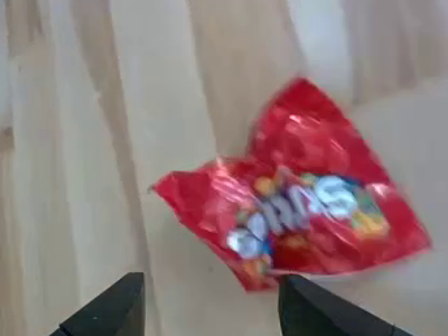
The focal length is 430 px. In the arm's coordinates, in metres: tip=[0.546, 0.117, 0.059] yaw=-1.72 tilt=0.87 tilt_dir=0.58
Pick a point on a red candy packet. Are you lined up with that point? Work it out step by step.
Red candy packet: at (296, 215)
Going straight down, the gripper lands at: (302, 306)
Gap right in the image ~ 0.007 m
Gap up in the image ~ 0.028 m
Image right, in the arm's axes = (cos(yaw), sin(yaw)) = (cos(-1.72), sin(-1.72)) = (-0.149, -0.989)
Image up, in the arm's axes = (-sin(yaw), cos(yaw)) = (0.989, -0.149)
Move = gap right * image right + gap up * image up = 0.007 * (-0.149, -0.989) + 0.028 * (0.989, -0.149) = (0.027, -0.011) m
Goal = tip + move = (0.546, 0.117) + (0.027, -0.011) = (0.573, 0.106) m
Distance to move = sqrt(0.027**2 + (-0.011)**2) = 0.029 m
Lined up (within 0.02 m)? 0.029 >= 0.02, so no
